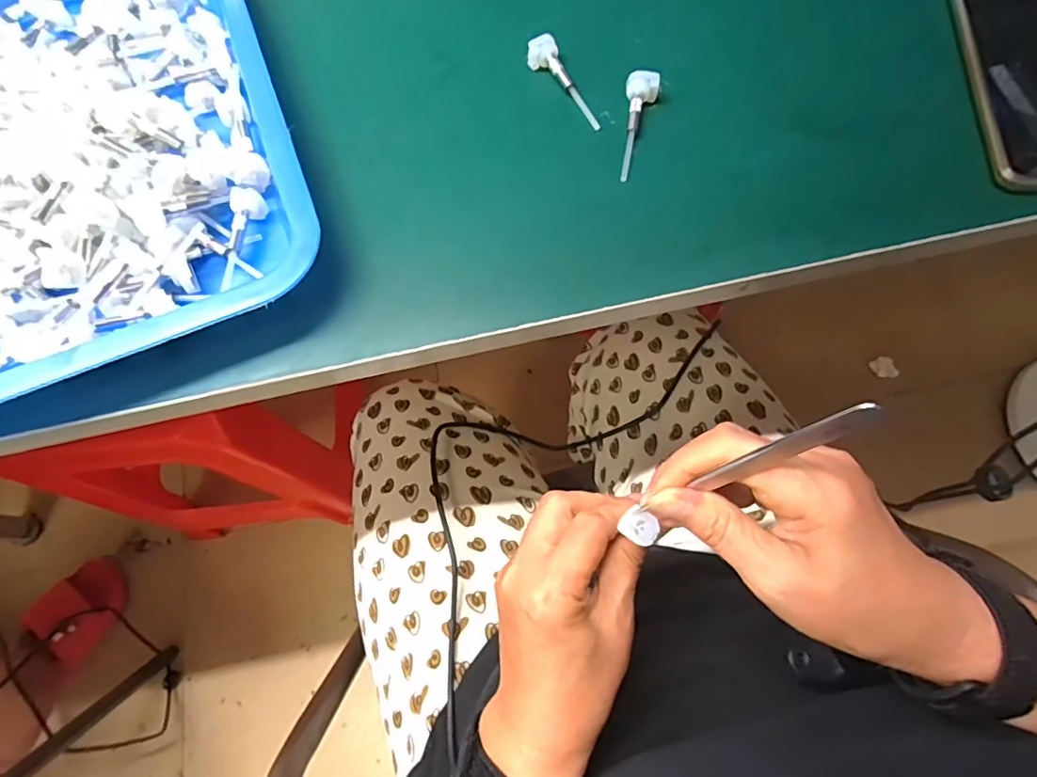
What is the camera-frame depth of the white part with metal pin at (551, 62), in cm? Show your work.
Edge pixels: (543, 33), (595, 131)
True span parallel to the image plane ≈ 6.5 cm
Span in the image = √((595 − 543)² + (131 − 33)²) = 111 px
Focal length ≈ 540 px
Distance from the camera = focal length × true span / span in the image = 540 × 6.5 / 111 = 31.6 cm
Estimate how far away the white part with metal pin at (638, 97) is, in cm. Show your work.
Edge pixels: (633, 71), (627, 181)
True span parallel to the image plane ≈ 6.2 cm
Span in the image = √((633 − 627)² + (181 − 71)²) = 110 px
Distance from the camera = focal length × true span / span in the image = 540 × 6.2 / 110 = 30.4 cm
